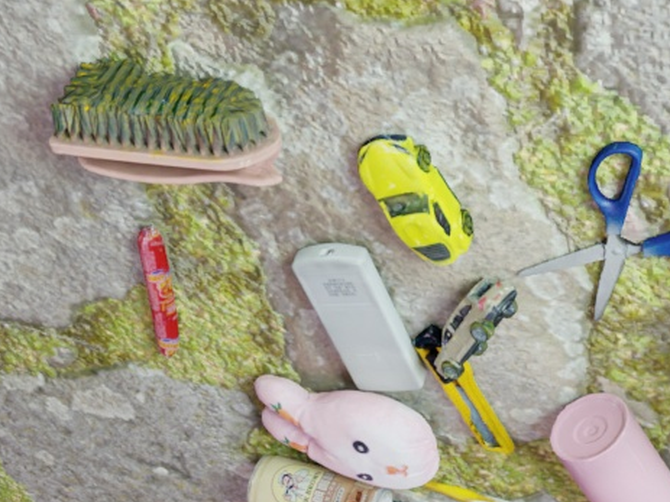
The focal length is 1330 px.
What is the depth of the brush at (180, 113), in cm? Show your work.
Edges: (51, 106), (280, 152)
Real size parallel to the image plane ~ 15.0 cm
Size in the image = sqrt((280 - 51)**2 + (152 - 106)**2) = 234 px
Distance = focal length * real size / size in the image = 1330 * 15.0 / 234 = 85.3 cm
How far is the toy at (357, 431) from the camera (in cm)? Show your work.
Edges: (257, 397), (439, 453)
Real size parallel to the image plane ~ 15.5 cm
Size in the image = sqrt((439 - 257)**2 + (453 - 397)**2) = 190 px
Distance = focal length * real size / size in the image = 1330 * 15.5 / 190 = 108.5 cm
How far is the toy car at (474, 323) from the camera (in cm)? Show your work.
Edges: (506, 283), (435, 372)
Real size parallel to the image plane ~ 8.2 cm
Size in the image = sqrt((506 - 435)**2 + (372 - 283)**2) = 114 px
Distance = focal length * real size / size in the image = 1330 * 8.2 / 114 = 95.7 cm
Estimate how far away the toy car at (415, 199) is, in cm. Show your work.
Edges: (374, 136), (454, 261)
Real size parallel to the image plane ~ 9.8 cm
Size in the image = sqrt((454 - 374)**2 + (261 - 136)**2) = 148 px
Distance = focal length * real size / size in the image = 1330 * 9.8 / 148 = 88.1 cm
